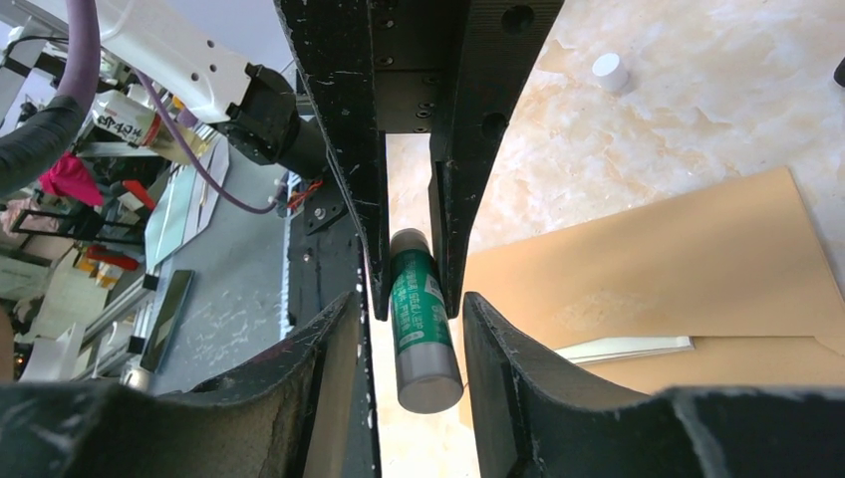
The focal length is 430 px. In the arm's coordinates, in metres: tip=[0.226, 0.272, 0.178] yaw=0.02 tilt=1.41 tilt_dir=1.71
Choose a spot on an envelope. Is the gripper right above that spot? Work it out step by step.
Envelope: at (700, 266)
Where the gripper would land: (411, 301)
Error right in the picture ≈ 0.081 m
Error up in the picture ≈ 0.051 m
Picture right, in the arm's axes = (cos(yaw), sin(yaw)) = (cos(0.02), sin(0.02)) = (1.000, 0.020)
Picture up, in the arm's axes = (-sin(yaw), cos(yaw)) = (-0.020, 1.000)
Move = error right * picture right + error up * picture up = 0.081 * (1.000, 0.020) + 0.051 * (-0.020, 1.000) = (0.080, 0.053) m
Goal = tip + move = (0.226, 0.272) + (0.080, 0.053) = (0.306, 0.325) m
Distance to move = sqrt(0.080^2 + 0.053^2) = 0.096 m
Lined up (within 0.02 m)? 0.096 >= 0.02, so no
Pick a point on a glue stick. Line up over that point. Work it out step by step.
Glue stick: at (429, 385)
Where the gripper would land: (411, 301)
Error right in the picture ≈ 0.011 m
Error up in the picture ≈ -0.030 m
Picture right, in the arm's axes = (cos(yaw), sin(yaw)) = (cos(0.02), sin(0.02)) = (1.000, 0.020)
Picture up, in the arm's axes = (-sin(yaw), cos(yaw)) = (-0.020, 1.000)
Move = error right * picture right + error up * picture up = 0.011 * (1.000, 0.020) + (-0.030) * (-0.020, 1.000) = (0.012, -0.030) m
Goal = tip + move = (0.226, 0.272) + (0.012, -0.030) = (0.238, 0.242) m
Distance to move = sqrt(0.012^2 + (-0.030)^2) = 0.032 m
Lined up to begin with (within 0.02 m)? 0.032 >= 0.02, so no
